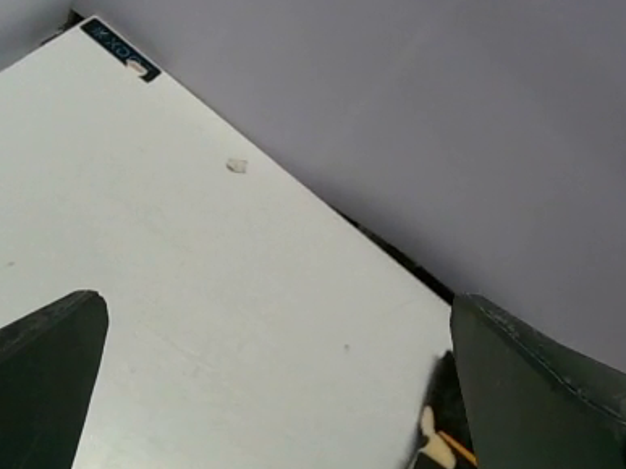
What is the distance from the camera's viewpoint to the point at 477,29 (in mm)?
661

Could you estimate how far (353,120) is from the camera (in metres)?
0.789

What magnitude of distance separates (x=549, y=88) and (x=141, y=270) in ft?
1.545

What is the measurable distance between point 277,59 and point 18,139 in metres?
0.310

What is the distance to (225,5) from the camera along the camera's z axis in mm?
748

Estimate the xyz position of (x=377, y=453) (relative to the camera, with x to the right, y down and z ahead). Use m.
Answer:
(0.071, 0.242, 0.702)

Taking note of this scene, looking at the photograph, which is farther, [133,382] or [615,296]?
[615,296]

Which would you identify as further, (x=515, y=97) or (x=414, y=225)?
(x=414, y=225)

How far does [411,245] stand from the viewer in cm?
88.1

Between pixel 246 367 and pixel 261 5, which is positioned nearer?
pixel 246 367

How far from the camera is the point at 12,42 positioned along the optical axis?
75.6 centimetres

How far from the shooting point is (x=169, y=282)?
67.7 cm

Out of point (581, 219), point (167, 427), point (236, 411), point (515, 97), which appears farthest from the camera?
point (581, 219)

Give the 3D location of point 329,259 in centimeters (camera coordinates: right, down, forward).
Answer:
(2.0, 3.2, 81.1)

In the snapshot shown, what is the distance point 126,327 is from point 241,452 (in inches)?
6.60

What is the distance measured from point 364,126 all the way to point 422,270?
0.234 meters

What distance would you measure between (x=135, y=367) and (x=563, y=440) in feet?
1.877

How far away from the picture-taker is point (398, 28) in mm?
693

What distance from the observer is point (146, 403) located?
600mm

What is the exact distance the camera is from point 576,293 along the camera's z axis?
2.680 ft

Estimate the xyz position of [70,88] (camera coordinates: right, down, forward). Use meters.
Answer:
(-0.285, -0.172, 0.736)

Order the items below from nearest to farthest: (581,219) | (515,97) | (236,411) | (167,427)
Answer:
1. (167,427)
2. (236,411)
3. (515,97)
4. (581,219)

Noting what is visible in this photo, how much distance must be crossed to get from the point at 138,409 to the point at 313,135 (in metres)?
0.410
